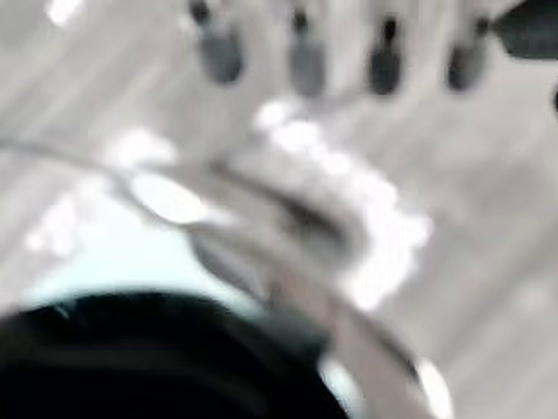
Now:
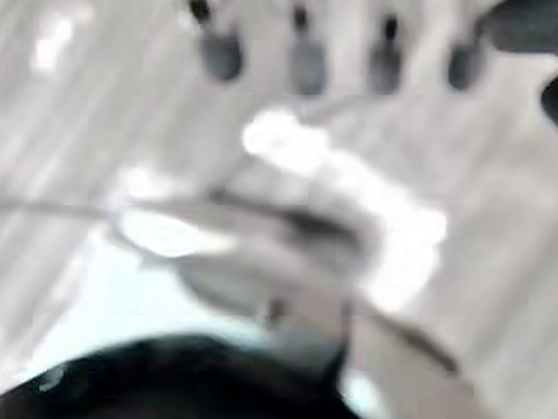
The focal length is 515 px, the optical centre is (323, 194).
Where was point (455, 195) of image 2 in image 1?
[440, 203]
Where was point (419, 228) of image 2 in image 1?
[403, 231]
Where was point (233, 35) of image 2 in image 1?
on the gripper
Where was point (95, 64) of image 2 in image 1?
[113, 20]
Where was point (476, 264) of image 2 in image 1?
[451, 273]
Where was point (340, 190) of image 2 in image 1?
[333, 186]
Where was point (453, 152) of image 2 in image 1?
[447, 165]
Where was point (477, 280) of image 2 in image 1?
[450, 288]
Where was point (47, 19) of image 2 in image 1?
out of view
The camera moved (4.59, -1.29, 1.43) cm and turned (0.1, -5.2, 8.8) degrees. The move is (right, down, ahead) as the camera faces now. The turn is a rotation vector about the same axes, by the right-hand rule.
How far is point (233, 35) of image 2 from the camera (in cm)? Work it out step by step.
In image 1: it moves with the camera, so can't triangulate
Depth by eye ≈ 13.8 cm
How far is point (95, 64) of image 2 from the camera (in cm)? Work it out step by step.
In image 1: (113, 20)
Lens distortion: small
Without the rotation = (113, 20) rotated by (-0.1, 5.2, -8.8) degrees = (143, 56)
Disparity in x = 143 − 95 = 48 px
Pixels from centre = 143 − 323 = -180 px
Depth = (focal length × move right − pixels from centre × move ahead) ÷ disparity = (515 × 4.59 − (-180) × 1.43) ÷ 48 = (2363.85 − (-257.4)) ÷ 48 = 2621.25 ÷ 48 = 54.6 cm
